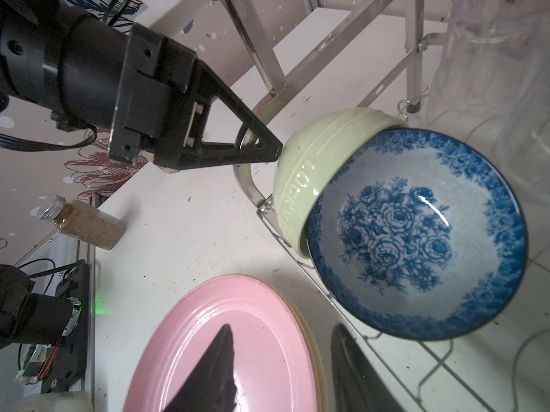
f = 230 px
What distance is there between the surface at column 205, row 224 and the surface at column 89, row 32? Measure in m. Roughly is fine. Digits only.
0.27
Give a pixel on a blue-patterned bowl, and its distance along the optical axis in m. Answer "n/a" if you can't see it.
column 415, row 232, 0.15 m
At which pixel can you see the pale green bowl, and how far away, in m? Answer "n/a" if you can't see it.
column 310, row 160, 0.14 m
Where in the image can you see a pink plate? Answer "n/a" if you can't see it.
column 262, row 343
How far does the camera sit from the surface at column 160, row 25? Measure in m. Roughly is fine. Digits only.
0.13
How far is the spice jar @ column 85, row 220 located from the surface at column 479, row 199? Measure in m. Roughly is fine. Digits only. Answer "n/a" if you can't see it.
0.53
